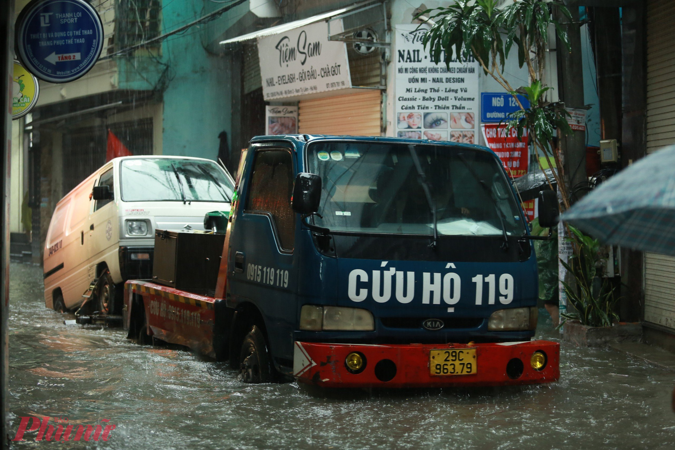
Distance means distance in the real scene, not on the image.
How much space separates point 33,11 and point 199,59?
14360 millimetres

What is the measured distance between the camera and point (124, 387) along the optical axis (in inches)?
236

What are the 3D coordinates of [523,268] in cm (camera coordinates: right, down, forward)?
(130, 30, 554)

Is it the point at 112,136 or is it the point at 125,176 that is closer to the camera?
the point at 125,176

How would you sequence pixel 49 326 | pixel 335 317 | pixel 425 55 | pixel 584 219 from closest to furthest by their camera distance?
pixel 584 219, pixel 335 317, pixel 49 326, pixel 425 55

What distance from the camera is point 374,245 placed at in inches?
205

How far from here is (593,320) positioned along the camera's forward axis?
27.2 feet

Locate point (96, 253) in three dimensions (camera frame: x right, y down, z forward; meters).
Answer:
(-3.14, 0.37, 10.38)

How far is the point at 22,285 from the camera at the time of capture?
16.0 m

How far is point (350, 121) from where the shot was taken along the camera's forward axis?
47.8 ft

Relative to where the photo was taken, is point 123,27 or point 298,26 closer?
point 298,26

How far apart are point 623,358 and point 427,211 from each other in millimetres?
3223

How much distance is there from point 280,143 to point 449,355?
1.95 metres

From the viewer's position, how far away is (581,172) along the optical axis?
911cm

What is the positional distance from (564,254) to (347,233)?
4500 mm

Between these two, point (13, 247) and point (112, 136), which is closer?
point (112, 136)

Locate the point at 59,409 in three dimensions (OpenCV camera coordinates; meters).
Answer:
(-1.85, 1.23, 5.31)

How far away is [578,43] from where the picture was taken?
30.1ft

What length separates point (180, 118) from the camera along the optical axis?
19.1m

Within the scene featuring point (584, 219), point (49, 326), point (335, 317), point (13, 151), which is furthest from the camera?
point (13, 151)

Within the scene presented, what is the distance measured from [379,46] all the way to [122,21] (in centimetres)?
879

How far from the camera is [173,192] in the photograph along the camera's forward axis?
1018 cm

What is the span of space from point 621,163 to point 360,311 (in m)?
5.02
